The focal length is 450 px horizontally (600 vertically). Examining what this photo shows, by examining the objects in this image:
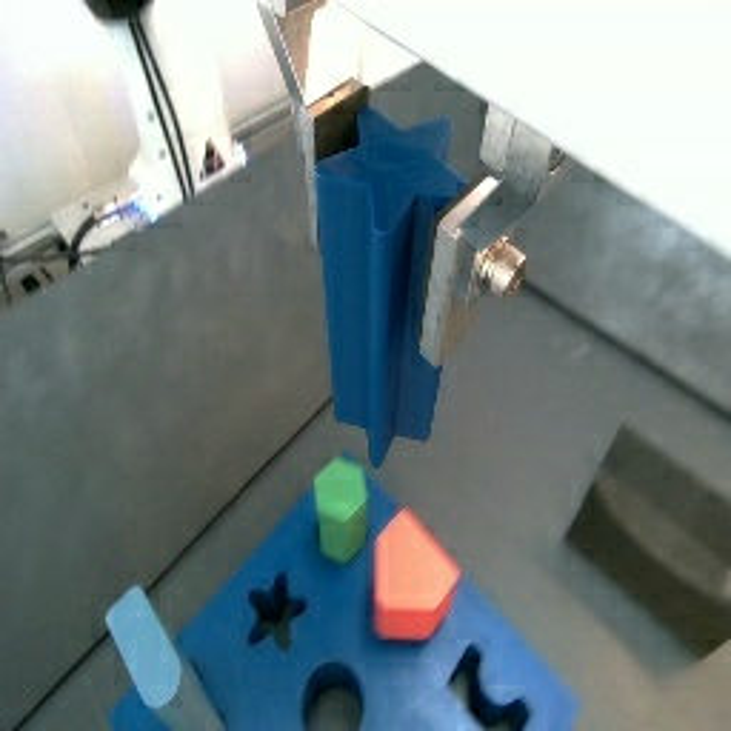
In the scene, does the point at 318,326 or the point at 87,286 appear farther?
the point at 318,326

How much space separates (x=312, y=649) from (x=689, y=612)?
0.297m

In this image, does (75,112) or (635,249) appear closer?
(635,249)

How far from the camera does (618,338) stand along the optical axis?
1.789 feet

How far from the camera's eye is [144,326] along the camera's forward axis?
39.8 centimetres

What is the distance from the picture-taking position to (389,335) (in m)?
0.135

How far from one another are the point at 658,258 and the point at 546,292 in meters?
0.127

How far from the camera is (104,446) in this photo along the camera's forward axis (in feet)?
1.234

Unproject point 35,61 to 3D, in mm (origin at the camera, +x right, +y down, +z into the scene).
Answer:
(-477, -342, 658)

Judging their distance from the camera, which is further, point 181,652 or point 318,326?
point 318,326

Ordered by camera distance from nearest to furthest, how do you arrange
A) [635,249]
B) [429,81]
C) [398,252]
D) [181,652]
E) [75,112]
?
1. [398,252]
2. [181,652]
3. [635,249]
4. [429,81]
5. [75,112]

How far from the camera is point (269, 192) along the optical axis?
0.471 meters

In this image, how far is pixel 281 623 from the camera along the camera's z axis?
1.093 feet

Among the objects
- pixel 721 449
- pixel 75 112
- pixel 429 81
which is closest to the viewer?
pixel 721 449

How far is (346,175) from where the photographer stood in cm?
12.4

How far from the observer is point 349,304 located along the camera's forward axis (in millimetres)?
140

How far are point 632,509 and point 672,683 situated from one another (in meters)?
0.114

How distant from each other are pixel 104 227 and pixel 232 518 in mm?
399

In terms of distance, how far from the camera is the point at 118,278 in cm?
38.8

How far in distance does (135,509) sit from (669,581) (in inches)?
17.50

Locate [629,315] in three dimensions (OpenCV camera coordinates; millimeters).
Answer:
(332, -49, 540)

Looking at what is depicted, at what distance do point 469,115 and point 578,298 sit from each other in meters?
0.249

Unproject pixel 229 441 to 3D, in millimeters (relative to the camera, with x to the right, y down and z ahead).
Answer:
(-125, 53, 438)
